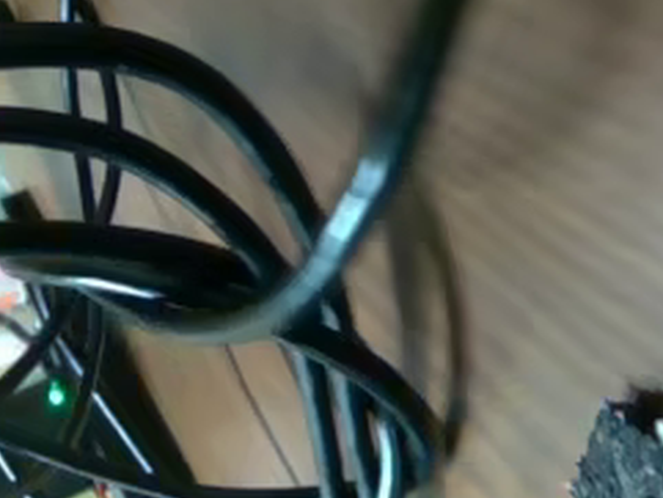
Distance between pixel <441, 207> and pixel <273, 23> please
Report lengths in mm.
38 millimetres
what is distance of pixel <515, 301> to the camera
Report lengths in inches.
3.9 inches
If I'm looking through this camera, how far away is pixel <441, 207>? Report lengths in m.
0.104 metres
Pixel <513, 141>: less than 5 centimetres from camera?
no
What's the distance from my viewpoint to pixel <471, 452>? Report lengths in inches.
4.9 inches
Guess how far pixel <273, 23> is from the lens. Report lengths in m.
0.122 metres
